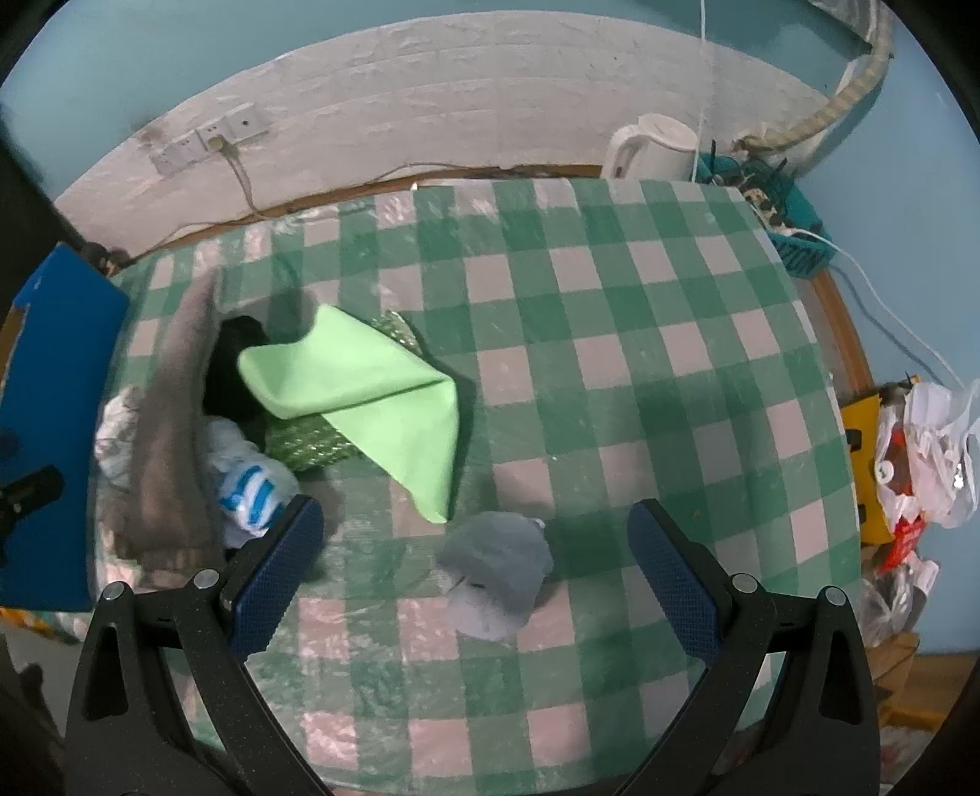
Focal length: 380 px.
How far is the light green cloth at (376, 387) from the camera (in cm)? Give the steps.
Physical size ≈ 5.9 cm
Opposite edges: (344, 435), (404, 348)
Apparent size = √((404 - 344)² + (435 - 348)²) = 106 px
Distance = focal length · physical size / apparent size = 380 · 5.9 / 106 = 21.2 cm
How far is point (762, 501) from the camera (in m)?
0.18
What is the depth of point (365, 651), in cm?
16.5
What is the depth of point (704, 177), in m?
0.61
